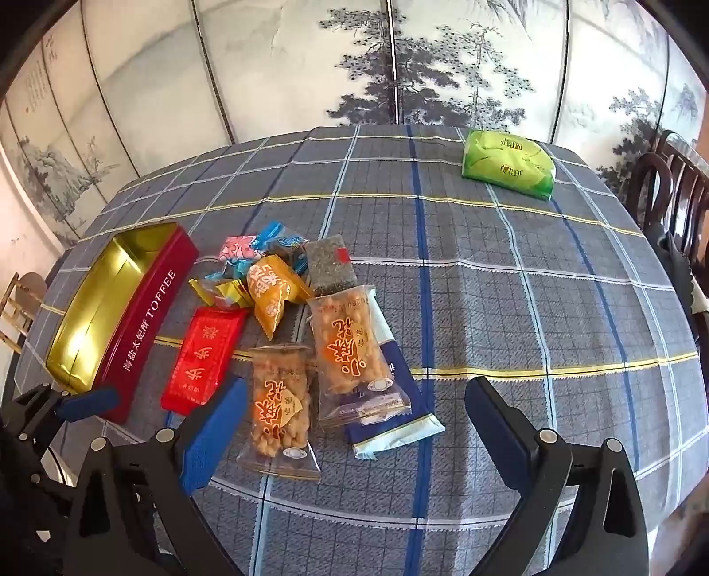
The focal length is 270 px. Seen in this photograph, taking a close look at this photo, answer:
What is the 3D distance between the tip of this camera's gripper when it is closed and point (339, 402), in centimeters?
4.2

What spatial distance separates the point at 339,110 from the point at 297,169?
1.143ft

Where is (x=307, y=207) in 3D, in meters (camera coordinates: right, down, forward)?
(-0.060, -0.116, 0.321)

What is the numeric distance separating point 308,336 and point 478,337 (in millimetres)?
136

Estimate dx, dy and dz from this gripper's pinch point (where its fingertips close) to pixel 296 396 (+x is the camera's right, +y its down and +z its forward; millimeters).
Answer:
(-41, 28, 42)

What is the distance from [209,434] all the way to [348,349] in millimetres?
109

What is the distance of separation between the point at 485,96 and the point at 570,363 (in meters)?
0.68

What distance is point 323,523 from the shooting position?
0.439ft

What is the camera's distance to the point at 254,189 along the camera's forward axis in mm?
369

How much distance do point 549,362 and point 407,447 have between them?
0.13 meters

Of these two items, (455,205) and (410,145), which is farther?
(410,145)

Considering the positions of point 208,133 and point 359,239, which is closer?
point 359,239

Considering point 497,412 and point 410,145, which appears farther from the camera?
point 410,145

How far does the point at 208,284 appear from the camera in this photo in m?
0.21

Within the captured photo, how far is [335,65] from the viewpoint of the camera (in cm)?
47.5

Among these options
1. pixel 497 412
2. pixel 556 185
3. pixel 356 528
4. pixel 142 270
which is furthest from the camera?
pixel 556 185

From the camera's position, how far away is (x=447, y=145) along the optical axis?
403mm

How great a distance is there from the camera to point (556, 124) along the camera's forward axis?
512 mm

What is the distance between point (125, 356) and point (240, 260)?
15.3cm

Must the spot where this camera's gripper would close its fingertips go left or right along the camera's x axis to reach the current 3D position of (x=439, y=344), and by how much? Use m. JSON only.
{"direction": "right", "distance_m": 0.063}

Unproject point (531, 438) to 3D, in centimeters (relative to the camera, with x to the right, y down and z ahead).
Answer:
(5.3, 4.1, 6.2)

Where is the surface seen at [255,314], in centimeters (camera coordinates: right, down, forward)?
(-8.5, 1.2, 22.2)

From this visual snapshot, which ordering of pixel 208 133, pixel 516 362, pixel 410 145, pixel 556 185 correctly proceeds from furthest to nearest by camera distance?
1. pixel 208 133
2. pixel 410 145
3. pixel 556 185
4. pixel 516 362

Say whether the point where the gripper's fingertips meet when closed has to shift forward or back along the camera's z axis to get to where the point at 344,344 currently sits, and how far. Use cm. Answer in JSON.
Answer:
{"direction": "forward", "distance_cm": 4.4}

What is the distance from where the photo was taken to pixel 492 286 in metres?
0.23

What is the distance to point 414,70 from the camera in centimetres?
46.5

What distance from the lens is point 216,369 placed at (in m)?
0.19
